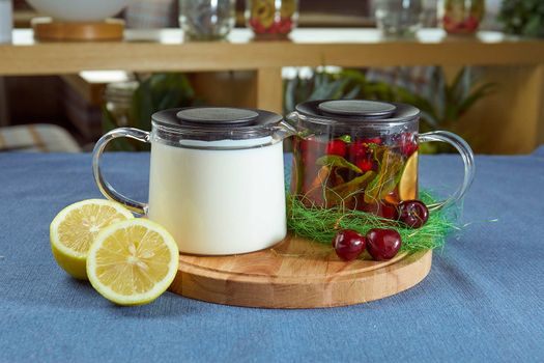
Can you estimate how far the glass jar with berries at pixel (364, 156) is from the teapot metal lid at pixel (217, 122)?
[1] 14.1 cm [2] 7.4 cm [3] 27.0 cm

1

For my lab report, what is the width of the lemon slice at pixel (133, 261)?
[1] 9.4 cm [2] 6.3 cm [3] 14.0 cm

2

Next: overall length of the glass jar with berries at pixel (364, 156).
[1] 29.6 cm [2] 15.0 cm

2

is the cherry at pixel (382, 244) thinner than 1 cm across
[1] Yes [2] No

2

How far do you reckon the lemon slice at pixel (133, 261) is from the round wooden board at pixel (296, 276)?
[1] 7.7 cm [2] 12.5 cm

2

